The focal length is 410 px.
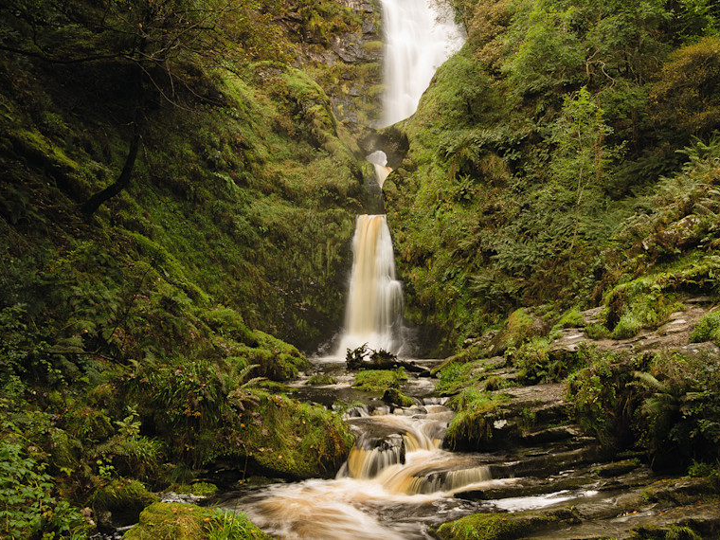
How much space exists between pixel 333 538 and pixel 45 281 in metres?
5.36

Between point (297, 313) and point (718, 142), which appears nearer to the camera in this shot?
point (718, 142)

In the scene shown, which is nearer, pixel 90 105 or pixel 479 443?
pixel 479 443

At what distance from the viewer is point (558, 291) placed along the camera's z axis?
37.8 feet

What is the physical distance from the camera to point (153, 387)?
580 centimetres

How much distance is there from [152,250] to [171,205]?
161 inches

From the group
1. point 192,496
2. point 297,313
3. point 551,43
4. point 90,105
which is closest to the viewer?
point 192,496

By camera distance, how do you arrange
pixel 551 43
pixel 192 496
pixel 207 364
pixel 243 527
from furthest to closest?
pixel 551 43, pixel 207 364, pixel 192 496, pixel 243 527

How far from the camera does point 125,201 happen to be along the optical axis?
439 inches

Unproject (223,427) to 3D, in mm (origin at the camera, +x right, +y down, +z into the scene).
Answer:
(-1962, 2268, 5898)

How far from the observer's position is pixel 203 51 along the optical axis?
6828mm

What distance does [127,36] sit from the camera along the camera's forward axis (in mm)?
8428

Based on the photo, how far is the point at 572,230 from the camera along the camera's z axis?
12008 millimetres

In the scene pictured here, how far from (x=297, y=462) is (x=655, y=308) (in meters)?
6.56

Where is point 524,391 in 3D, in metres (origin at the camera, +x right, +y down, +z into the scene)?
(2.81, 2.08, 6.85)

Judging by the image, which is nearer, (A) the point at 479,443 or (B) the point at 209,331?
(A) the point at 479,443

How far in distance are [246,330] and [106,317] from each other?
20.7 ft

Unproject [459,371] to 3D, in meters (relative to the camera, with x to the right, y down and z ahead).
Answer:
(2.57, 2.64, 10.43)

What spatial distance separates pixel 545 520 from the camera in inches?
151

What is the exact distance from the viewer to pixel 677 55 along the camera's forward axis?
11088 mm

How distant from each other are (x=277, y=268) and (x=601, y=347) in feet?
42.3

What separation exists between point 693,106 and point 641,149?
1.96 metres

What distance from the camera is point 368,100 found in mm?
32401
